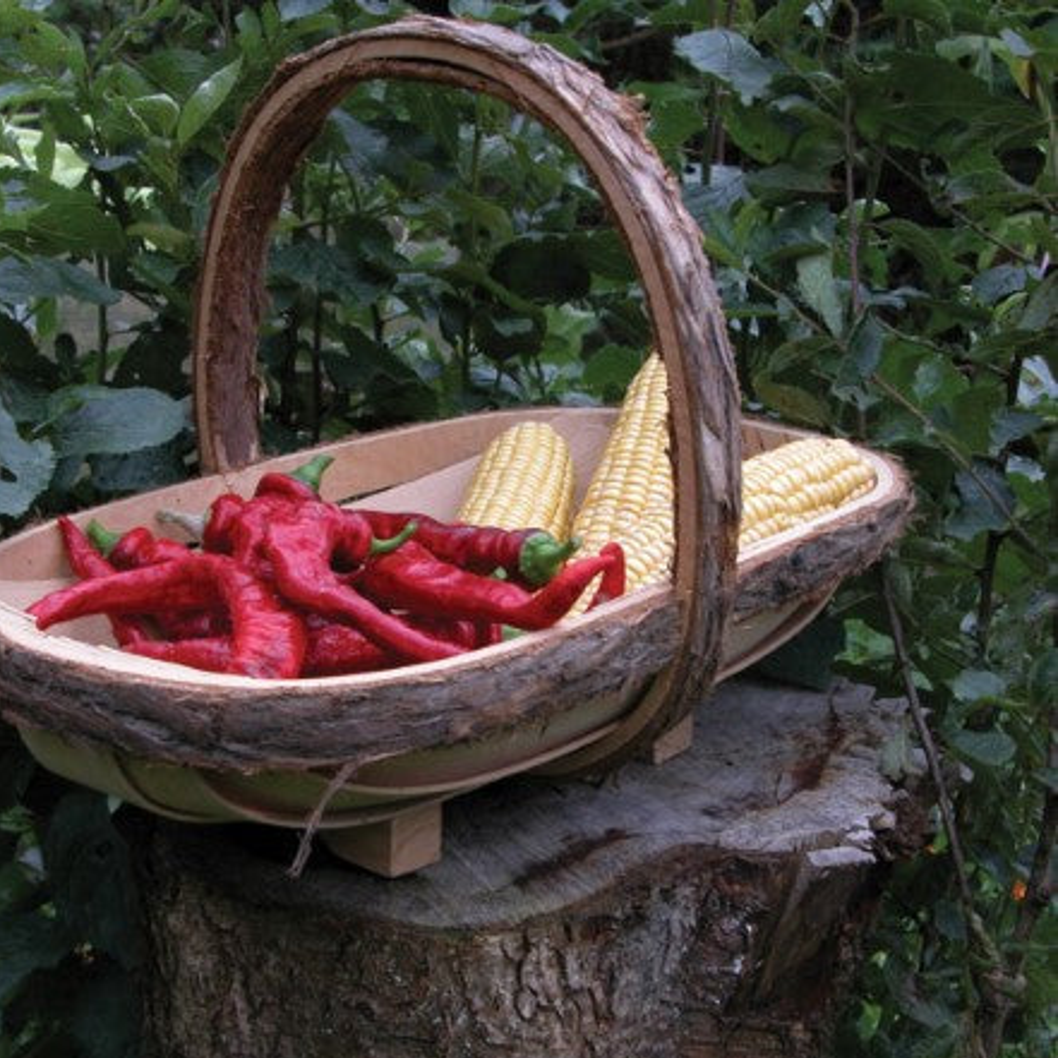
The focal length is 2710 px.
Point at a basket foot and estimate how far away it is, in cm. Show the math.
Position in the image: (392, 843)
Edge pixels: (332, 850), (440, 836)
Size in pixels = √((440 - 332)² + (850 - 836)²) = 109 px
True size ≈ 5.0 cm
Depth = focal length × true size / size in pixels = 2710 × 5.0 / 109 = 124.3 cm
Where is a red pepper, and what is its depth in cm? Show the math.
Position in the image: (195, 591)
Edge pixels: (46, 596), (303, 629)
Size in pixels = √((303 - 46)² + (629 - 596)²) = 259 px
True size ≈ 11.6 cm
Depth = focal length × true size / size in pixels = 2710 × 11.6 / 259 = 121.4 cm
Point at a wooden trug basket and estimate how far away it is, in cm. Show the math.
Position in the image: (478, 694)
Edge pixels: (118, 795), (701, 269)
Size in pixels = √((701 - 118)² + (795 - 269)²) = 785 px
True size ≈ 34.1 cm
Depth = focal length × true size / size in pixels = 2710 × 34.1 / 785 = 117.7 cm
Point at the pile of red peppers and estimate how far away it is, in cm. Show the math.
Position in the image: (317, 586)
Edge pixels: (29, 610), (620, 581)
Size in pixels = √((620 - 29)² + (610 - 581)²) = 592 px
True size ≈ 26.8 cm
Depth = focal length × true size / size in pixels = 2710 × 26.8 / 592 = 122.7 cm
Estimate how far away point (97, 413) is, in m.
1.355
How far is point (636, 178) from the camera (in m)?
1.173
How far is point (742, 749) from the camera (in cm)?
143.6
